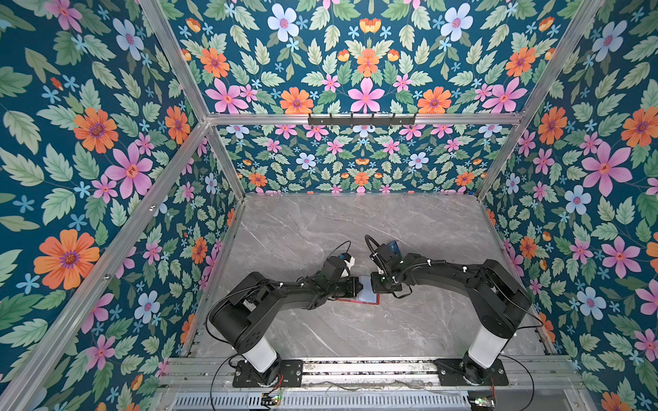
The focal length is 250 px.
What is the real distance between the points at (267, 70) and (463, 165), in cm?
88.7
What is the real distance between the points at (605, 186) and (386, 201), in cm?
73.2
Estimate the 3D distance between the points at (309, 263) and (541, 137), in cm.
96.0
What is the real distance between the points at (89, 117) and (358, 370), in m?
0.94
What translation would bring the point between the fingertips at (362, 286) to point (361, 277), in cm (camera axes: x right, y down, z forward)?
-0.3, -2.7, 3.3
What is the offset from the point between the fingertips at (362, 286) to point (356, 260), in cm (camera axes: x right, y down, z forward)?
-1.8, -7.7, 10.0
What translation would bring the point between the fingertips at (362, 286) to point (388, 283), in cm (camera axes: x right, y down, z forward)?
7.4, -4.7, -13.0
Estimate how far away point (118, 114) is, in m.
0.62
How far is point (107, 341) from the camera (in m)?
0.59
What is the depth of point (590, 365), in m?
0.72
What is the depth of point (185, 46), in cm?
77.8
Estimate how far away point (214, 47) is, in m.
0.78
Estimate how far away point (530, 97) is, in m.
0.89
